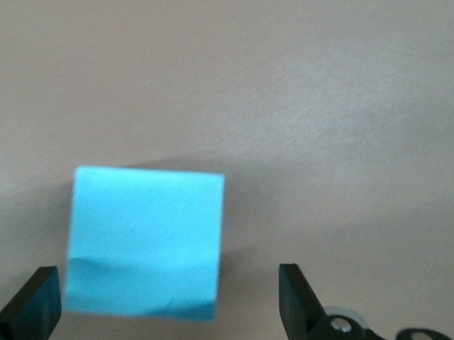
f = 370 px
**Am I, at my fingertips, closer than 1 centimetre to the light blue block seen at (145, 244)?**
no

